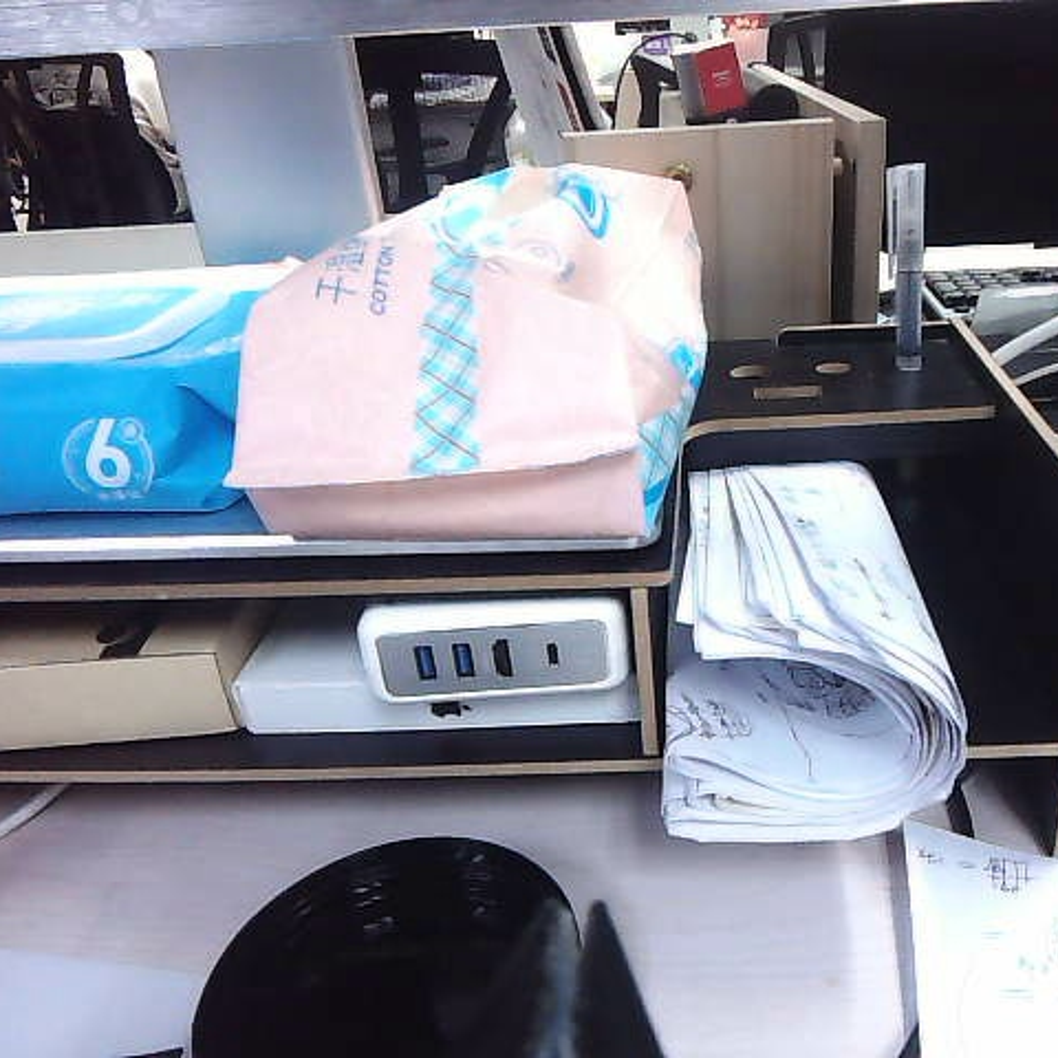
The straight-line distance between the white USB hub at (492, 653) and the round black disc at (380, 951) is 9.5 cm.
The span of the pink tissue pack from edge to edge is 13.9 cm.
